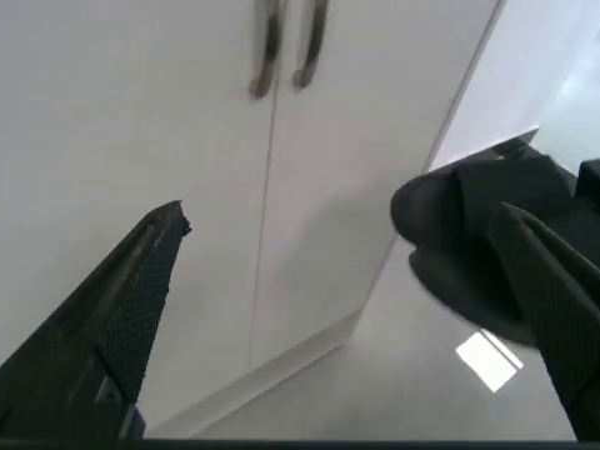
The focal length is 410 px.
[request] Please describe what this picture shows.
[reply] The picture shows white cabinet doors with two curved metallic handles, a rounded black object on the right, a small white rectangular patch below it, and dark gripper fingers at the edges.
[request] Estimate the distance that separates the point at (471, 239) and the surface at (444, 191).
[reply] The straight-line distance between the point at (471, 239) and the surface at (444, 191) is 49 millimeters.
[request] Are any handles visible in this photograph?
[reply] Yes, two handles.
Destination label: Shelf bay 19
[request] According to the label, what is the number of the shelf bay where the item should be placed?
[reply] Shelf bay 19
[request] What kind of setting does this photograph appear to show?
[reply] It shows an indoor space with a pale grey floor beside a white cabinet.
